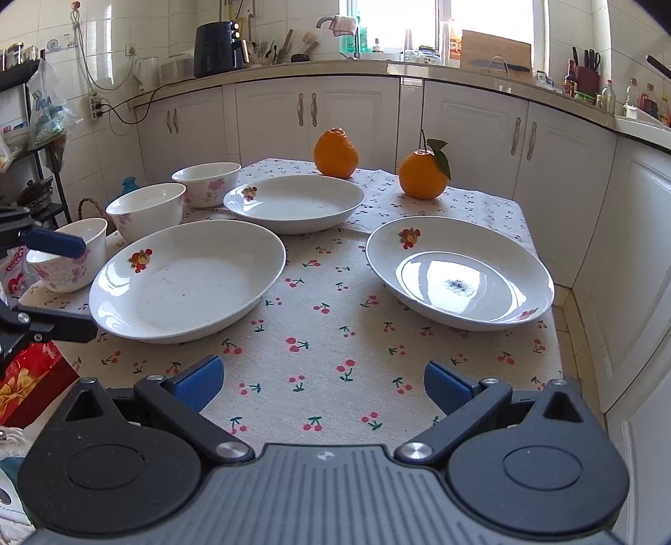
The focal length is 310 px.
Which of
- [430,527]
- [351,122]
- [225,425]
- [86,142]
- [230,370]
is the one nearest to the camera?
[430,527]

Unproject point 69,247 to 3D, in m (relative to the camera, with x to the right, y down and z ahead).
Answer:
(-0.204, -0.032, 0.186)

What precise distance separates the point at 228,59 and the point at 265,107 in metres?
0.382

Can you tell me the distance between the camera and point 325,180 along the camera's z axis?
0.443m

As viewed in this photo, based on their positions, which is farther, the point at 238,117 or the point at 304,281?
the point at 238,117

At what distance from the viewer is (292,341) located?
22.4 cm

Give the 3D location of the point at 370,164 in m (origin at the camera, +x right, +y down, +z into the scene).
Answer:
(0.175, -0.483, 1.152)

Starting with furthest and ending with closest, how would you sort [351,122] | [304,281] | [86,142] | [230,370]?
[86,142], [351,122], [304,281], [230,370]

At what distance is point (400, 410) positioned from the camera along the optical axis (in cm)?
17.6

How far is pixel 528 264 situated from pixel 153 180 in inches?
81.65

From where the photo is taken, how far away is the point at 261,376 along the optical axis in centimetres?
19.6

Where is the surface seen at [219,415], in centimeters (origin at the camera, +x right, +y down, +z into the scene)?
(-6.3, 7.6, 16.9)

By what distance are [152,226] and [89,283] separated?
0.103 meters

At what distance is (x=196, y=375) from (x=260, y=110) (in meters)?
1.379

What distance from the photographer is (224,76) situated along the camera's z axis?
3.689 feet

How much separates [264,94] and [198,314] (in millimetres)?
1252

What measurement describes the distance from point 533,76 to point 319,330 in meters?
1.543

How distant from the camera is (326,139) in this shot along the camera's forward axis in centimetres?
51.0

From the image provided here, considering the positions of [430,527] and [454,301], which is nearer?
[430,527]

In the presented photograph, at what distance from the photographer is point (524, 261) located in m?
0.266

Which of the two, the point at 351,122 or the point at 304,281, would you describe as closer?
the point at 304,281

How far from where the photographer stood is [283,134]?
1.220 meters

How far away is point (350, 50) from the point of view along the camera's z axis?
4.135 feet
